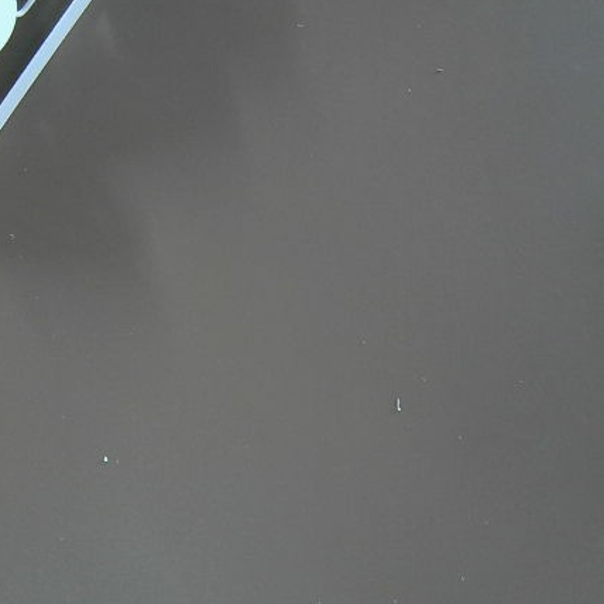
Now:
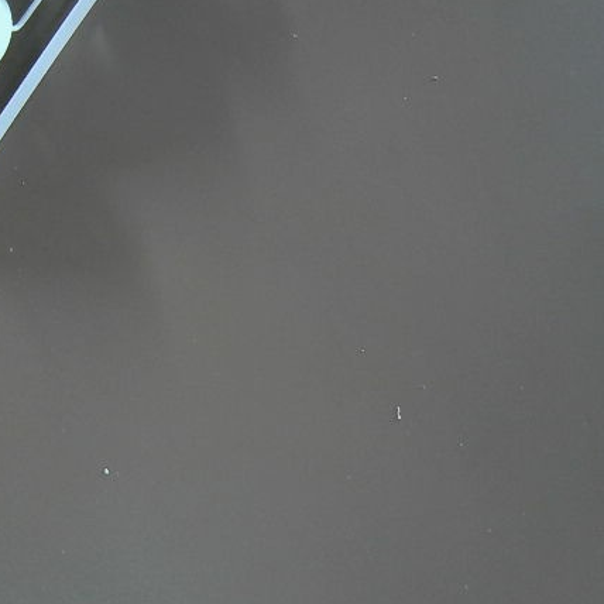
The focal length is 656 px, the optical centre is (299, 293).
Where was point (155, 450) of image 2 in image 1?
[154, 439]
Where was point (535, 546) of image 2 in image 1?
[532, 540]
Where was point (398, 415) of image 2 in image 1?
[398, 407]
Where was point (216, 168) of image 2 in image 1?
[219, 158]
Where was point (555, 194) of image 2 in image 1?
[557, 188]
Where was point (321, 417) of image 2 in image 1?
[320, 408]
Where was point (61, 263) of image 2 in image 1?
[62, 251]
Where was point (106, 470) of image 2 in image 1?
[106, 458]
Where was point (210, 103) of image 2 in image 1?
[214, 93]
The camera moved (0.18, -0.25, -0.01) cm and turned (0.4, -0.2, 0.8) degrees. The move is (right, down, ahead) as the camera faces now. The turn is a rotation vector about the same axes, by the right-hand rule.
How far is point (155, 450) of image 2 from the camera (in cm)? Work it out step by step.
Same point in image 1: (154, 439)
Lens distortion: small
With the camera's turn undone = (154, 439) rotated by (-0.4, 0.2, -0.8) degrees = (158, 446)
Disparity in y = 446 − 450 = -4 px, too small to triangulate
Estimated depth ≈ 41.3 cm
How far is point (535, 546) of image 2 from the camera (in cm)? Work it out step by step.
Same point in image 1: (532, 540)
Lens distortion: small
With the camera's turn undone = (532, 540) rotated by (-0.4, 0.2, -0.8) degrees = (539, 542)
Disparity in x = 539 − 535 = 4 px, too small to triangulate
Estimated depth ≈ 40.2 cm
